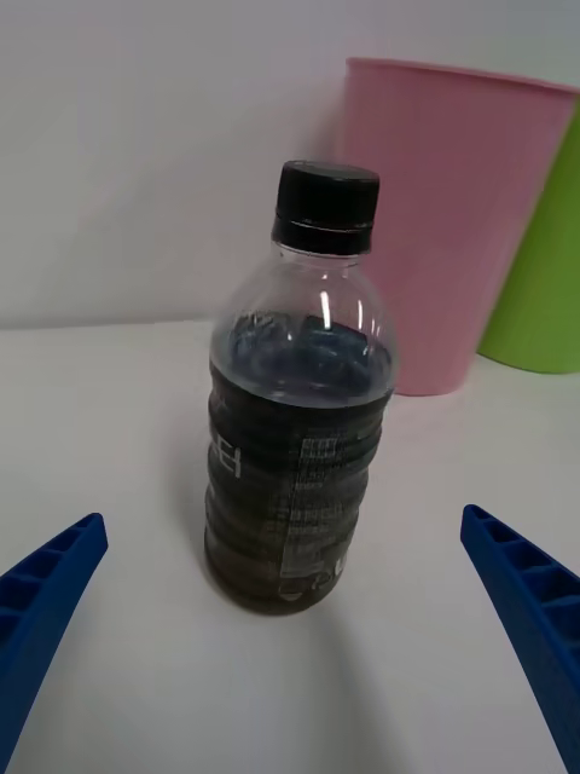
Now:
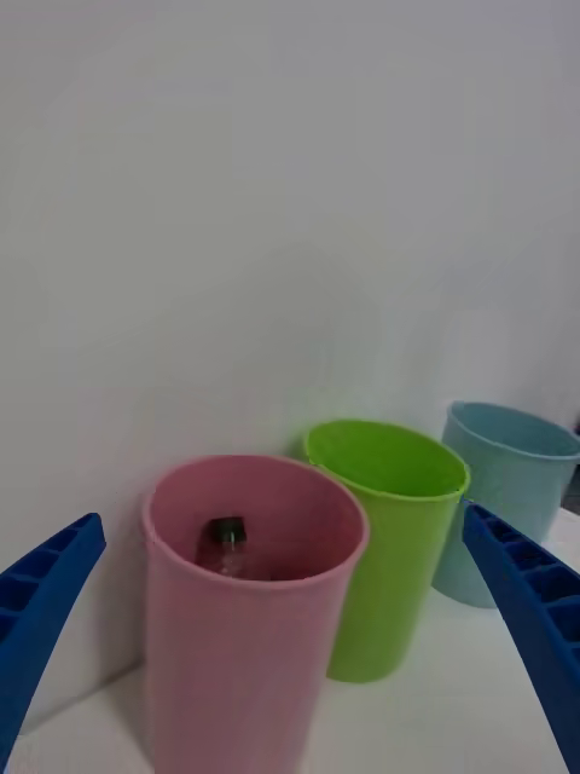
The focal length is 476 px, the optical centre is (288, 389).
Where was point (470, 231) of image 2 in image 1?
out of view
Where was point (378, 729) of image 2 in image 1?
[541, 400]
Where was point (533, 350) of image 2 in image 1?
out of view
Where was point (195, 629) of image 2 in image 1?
[382, 152]
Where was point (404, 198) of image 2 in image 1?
out of view
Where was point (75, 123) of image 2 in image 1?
out of view
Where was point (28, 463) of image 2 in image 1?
[246, 12]
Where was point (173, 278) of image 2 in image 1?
out of view
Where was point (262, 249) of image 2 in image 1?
out of view
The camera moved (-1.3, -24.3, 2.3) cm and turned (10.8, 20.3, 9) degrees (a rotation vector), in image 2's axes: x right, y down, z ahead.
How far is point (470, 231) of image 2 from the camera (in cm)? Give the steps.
Match in image 1: out of view, so can't triangulate
Depth ~ 61.1 cm
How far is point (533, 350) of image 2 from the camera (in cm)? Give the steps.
Match in image 1: out of view, so can't triangulate
Depth ~ 83.7 cm
